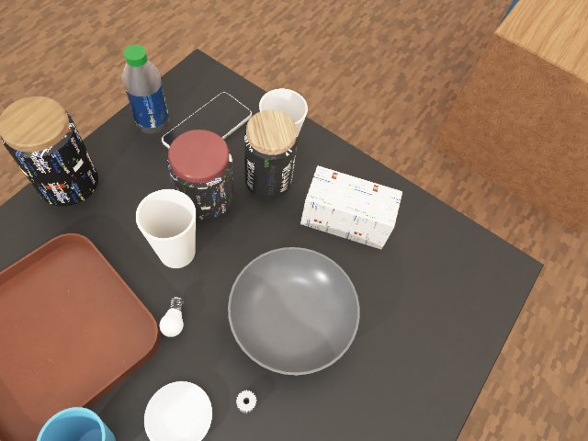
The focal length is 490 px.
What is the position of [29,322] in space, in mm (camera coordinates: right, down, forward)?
(-346, 133, 650)

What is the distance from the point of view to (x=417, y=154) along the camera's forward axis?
1816mm

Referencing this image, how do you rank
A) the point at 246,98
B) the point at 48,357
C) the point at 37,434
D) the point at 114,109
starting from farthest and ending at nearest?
the point at 114,109
the point at 246,98
the point at 48,357
the point at 37,434

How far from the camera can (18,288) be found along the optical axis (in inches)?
26.38

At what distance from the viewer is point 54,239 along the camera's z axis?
683mm

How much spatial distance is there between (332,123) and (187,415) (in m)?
1.408

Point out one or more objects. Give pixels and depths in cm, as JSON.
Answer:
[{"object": "bulb", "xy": [173, 319], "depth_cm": 64.1}, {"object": "cup", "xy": [168, 222], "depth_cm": 69.0}, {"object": "jar", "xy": [269, 153], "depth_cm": 66.5}]

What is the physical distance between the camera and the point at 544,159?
5.161 feet

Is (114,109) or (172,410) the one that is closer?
(172,410)

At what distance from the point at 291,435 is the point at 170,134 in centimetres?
49.2

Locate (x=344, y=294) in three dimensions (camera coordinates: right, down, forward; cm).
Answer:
(7.0, 10.2, 67.9)

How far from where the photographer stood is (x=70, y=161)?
0.661 metres

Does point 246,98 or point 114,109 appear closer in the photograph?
point 246,98

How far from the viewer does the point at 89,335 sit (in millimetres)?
648

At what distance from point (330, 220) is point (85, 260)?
0.351 metres

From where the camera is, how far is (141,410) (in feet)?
2.013

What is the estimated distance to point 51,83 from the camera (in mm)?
1828

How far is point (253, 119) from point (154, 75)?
0.567 feet
